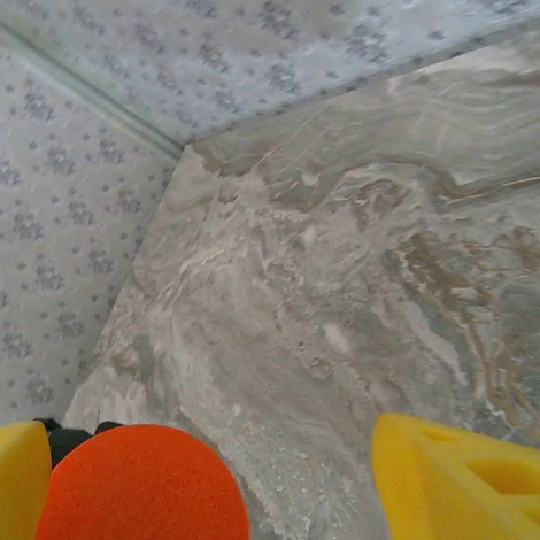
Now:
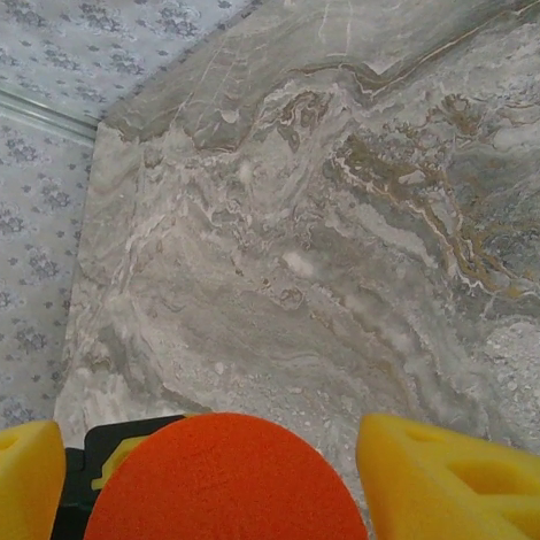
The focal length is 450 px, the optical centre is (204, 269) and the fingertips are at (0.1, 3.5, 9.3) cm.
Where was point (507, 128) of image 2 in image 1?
out of view
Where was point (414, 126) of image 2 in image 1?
[479, 245]
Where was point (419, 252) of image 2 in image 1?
[453, 364]
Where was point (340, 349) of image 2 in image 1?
[353, 431]
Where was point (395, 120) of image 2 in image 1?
[463, 233]
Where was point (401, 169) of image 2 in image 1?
[456, 281]
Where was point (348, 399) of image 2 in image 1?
[348, 481]
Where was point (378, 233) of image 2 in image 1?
[418, 334]
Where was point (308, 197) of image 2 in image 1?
[362, 278]
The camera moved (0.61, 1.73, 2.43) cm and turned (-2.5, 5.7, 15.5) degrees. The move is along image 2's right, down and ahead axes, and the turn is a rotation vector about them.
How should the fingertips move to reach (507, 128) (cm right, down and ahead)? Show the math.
Same point in image 1: out of view, so can't triangulate
Depth by eye ≈ 23.3 cm
Right of the camera ≈ 15.9 cm
Down from the camera ≈ -7.4 cm
Offset = (right, down, depth) - fingertips = (15.9, -7.4, 23.3) - (0.1, 3.5, 9.3) = (15.8, -10.9, 14.0) cm
Between the fingers? no
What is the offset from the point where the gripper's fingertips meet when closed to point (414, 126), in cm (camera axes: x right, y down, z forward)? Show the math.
Same point in image 1: (479, 245)
Lens distortion: small
With the camera's turn undone = (479, 245) rotated by (2.5, -5.7, -15.5) degrees = (405, 164)
Parallax in y = 164 - 126 = 38 px
Pixels from centre = 164 - 269 = -105 px
Depth = (focal length × move down - pixels from centre × move ahead) / parallax = (450 × 1.73 - (-105) × 2.43) / 38 = (778.5 - (-255.15)) / 38 = 1033.65 / 38 = 27.2 cm
Right of the camera = (x - centre x) × depth / focal length = (414 - 204) × 27.2 / 450 = 12.7 cm
Down from the camera = (y - centre y) × depth / focal length = (126 - 269) × 27.2 / 450 = -8.6 cm
Offset = (right, down, depth) - fingertips = (12.7, -8.6, 27.2) - (0.1, 3.5, 9.3) = (12.6, -12.1, 17.9) cm
Between the fingers? no
